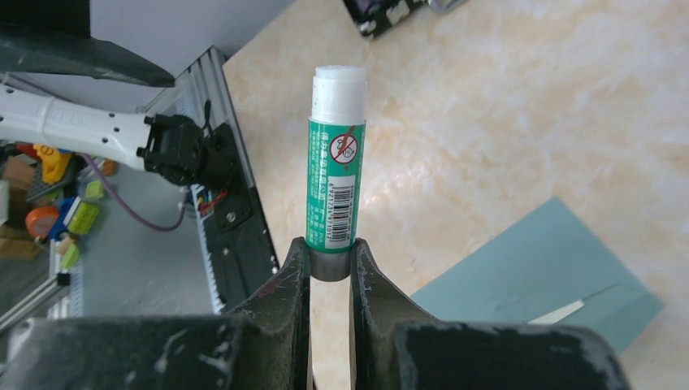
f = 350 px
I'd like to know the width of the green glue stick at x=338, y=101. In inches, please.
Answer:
I'd put it at 0.7 inches.
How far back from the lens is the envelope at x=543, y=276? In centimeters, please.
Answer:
Somewhere near 34.1 centimeters.
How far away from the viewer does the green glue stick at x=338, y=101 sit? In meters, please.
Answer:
That's 0.109 meters.
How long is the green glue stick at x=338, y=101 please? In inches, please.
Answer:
Approximately 3.0 inches.
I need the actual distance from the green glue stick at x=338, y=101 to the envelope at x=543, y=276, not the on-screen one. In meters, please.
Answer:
About 0.322 meters, straight-line.
